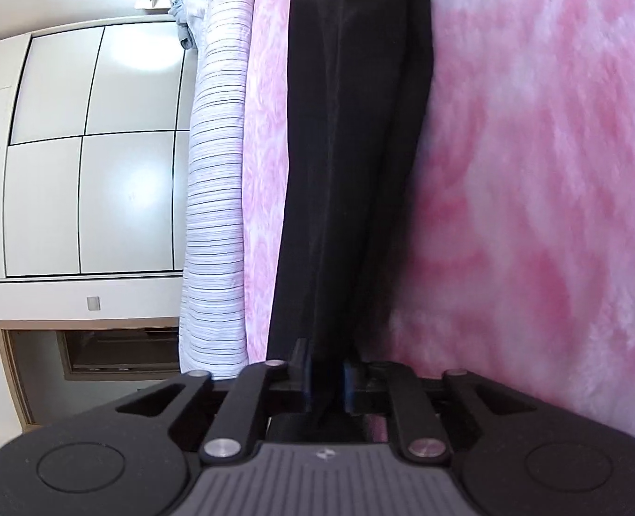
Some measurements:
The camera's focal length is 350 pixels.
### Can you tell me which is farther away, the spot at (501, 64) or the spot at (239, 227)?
The spot at (239, 227) is further.

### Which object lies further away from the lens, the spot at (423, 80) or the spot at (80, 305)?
Farther: the spot at (80, 305)

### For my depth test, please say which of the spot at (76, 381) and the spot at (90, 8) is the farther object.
the spot at (76, 381)

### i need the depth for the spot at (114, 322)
It's roughly 177cm from the lens.

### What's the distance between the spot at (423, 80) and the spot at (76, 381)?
308cm

